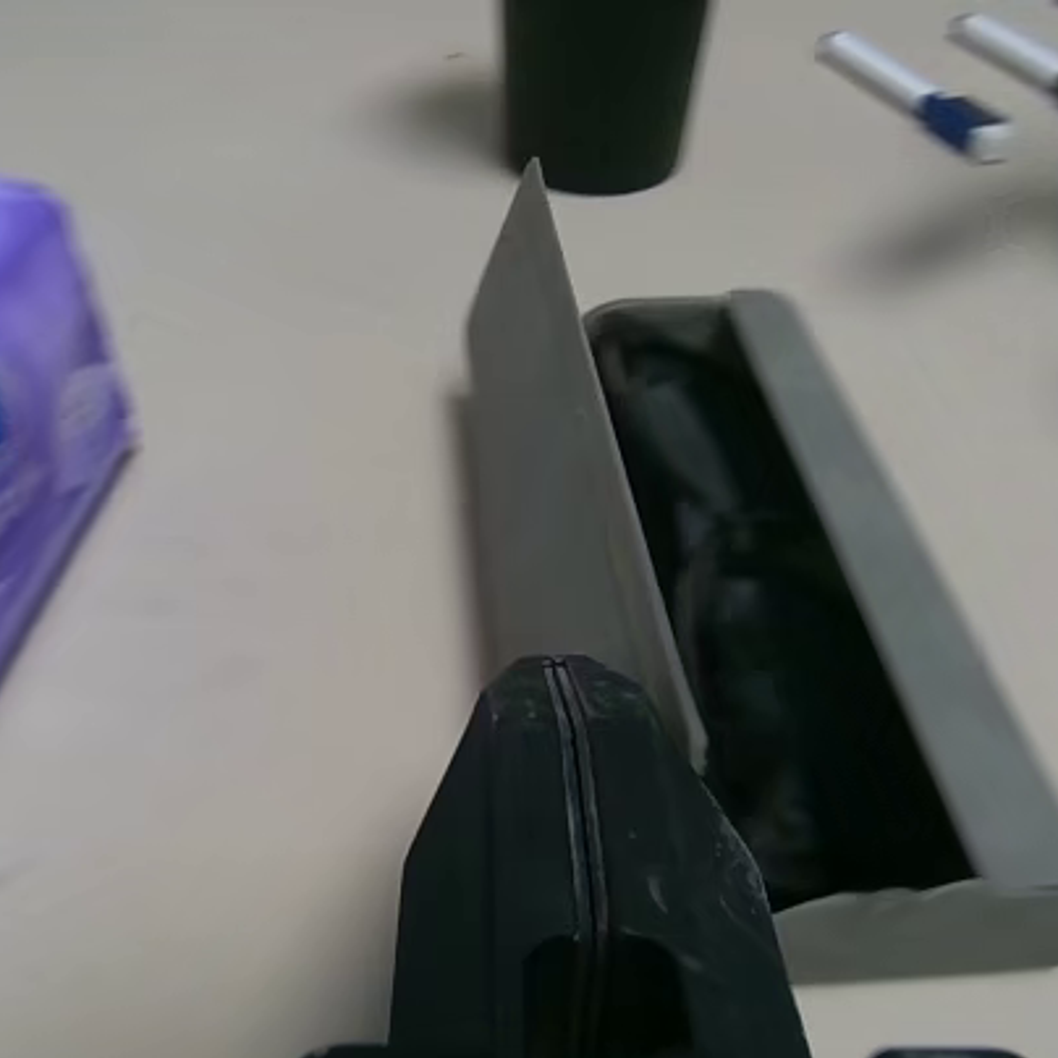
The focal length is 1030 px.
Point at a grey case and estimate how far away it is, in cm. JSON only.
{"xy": [569, 587], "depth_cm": 15.3}
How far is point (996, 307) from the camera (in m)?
0.28
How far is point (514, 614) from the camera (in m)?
0.17
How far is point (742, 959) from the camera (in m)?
0.07
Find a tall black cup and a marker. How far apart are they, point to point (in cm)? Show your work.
Tall black cup: at (598, 72), depth ≈ 30.1 cm
Marker: at (954, 119), depth ≈ 35.3 cm
Offset in the image plane ≈ 13.0 cm
Depth offset = 35.3 - 30.1 = 5.2 cm
Straight-line distance = √(offset in the image plane² + depth offset²) = √(13.0² + 5.2²) = 14.0 cm
